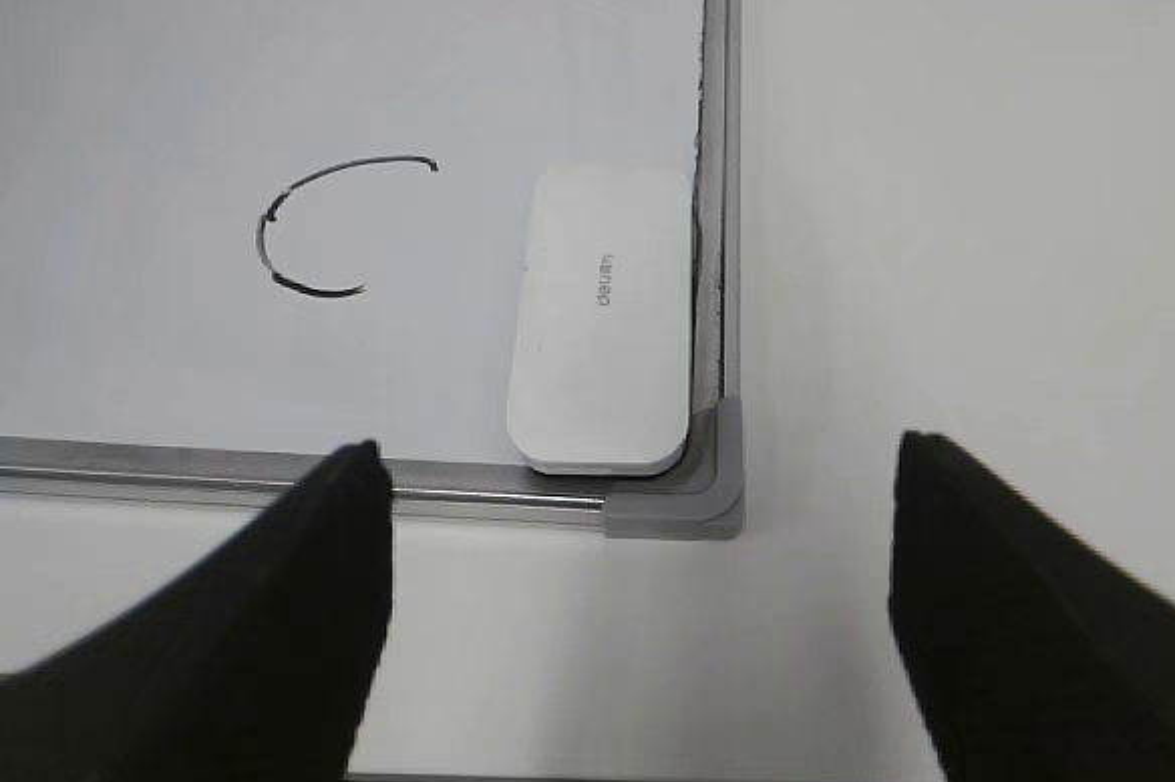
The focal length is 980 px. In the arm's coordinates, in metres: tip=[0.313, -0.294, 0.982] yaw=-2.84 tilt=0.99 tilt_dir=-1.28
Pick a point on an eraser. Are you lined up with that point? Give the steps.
Eraser: pixel (598, 316)
Spot straight below the gripper: (619, 755)
Gap right in the picture ≈ -0.007 m
Gap up in the picture ≈ 0.143 m
Picture right, in the arm's axes = (cos(yaw), sin(yaw)) = (cos(-2.84), sin(-2.84)) = (-0.955, -0.297)
Picture up, in the arm's axes = (-sin(yaw), cos(yaw)) = (0.297, -0.955)
Move = gap right × picture right + gap up × picture up = -0.007 × (-0.955, -0.297) + 0.143 × (0.297, -0.955) = (0.049, -0.134) m
Goal = tip + move = (0.313, -0.294) + (0.049, -0.134) = (0.362, -0.428) m
Distance to move = √(0.049² + (-0.134)²) = 0.143 m
Lined up (within 0.02 m)? 0.143 ≥ 0.02, so no
